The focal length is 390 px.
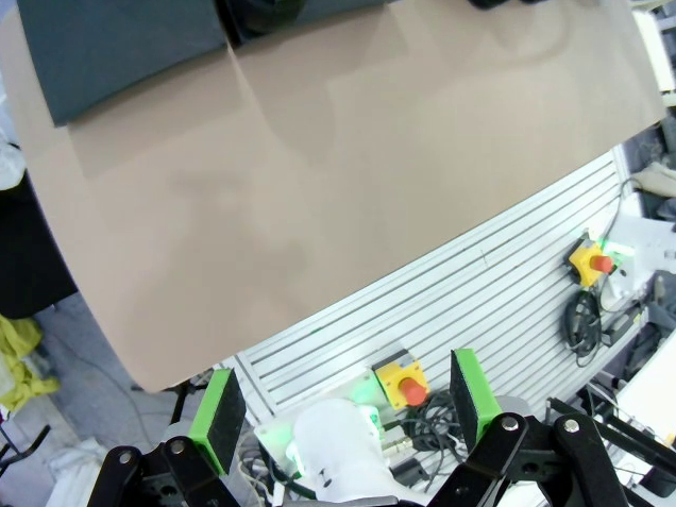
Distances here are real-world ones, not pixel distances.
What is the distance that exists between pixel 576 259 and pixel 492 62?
0.463 meters

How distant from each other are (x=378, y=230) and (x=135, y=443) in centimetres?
149.5

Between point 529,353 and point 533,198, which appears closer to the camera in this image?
point 533,198

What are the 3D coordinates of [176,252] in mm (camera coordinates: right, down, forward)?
(-195, -2, 439)

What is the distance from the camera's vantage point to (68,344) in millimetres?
1217

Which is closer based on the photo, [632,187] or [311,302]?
[311,302]

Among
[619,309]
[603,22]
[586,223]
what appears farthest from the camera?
[619,309]

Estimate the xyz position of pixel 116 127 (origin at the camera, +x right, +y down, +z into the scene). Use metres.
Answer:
(-0.269, -0.154, 0.397)

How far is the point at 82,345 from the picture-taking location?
1232 mm

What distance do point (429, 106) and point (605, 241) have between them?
596 mm

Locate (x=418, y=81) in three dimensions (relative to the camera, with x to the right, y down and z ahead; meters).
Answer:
(0.108, -0.234, 0.481)

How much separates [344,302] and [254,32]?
446 mm

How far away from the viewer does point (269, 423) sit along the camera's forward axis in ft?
2.101

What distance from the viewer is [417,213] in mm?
508

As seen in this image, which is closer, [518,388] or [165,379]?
[165,379]

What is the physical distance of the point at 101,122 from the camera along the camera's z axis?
1.281ft

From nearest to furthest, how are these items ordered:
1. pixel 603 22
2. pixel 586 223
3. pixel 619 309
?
pixel 603 22, pixel 586 223, pixel 619 309

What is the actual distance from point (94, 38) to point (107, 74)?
0.048m

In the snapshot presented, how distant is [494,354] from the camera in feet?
2.465

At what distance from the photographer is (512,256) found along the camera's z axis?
0.723 meters

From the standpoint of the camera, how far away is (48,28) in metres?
0.278

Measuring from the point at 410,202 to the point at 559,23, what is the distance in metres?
0.463

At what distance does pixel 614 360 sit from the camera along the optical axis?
1976 millimetres
